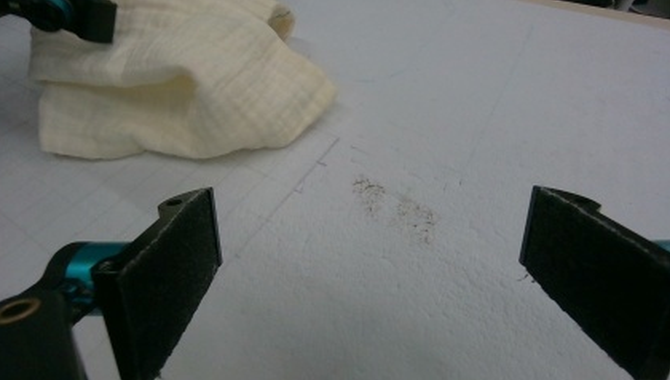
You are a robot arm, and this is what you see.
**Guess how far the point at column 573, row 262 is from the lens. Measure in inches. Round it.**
3in.

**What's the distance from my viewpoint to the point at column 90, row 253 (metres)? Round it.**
0.07m.

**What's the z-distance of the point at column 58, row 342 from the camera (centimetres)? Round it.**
5cm.

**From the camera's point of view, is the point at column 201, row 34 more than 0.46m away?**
No.

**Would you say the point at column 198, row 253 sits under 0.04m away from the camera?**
No.

